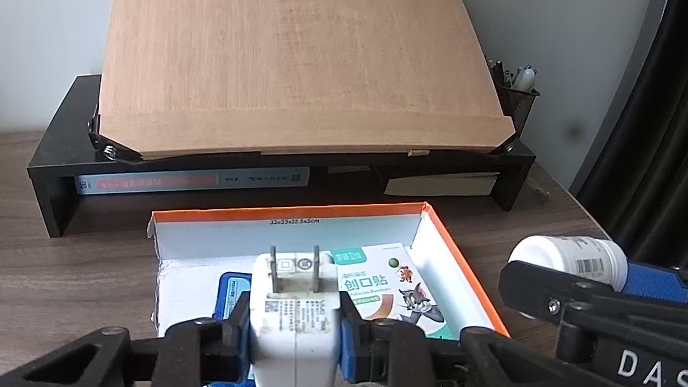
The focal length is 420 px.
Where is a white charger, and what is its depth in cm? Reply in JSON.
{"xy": [295, 298], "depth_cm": 12.0}
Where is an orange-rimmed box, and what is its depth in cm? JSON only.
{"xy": [198, 244], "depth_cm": 31.8}
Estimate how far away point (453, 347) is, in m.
0.093
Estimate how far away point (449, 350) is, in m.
0.091
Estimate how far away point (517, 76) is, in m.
0.486
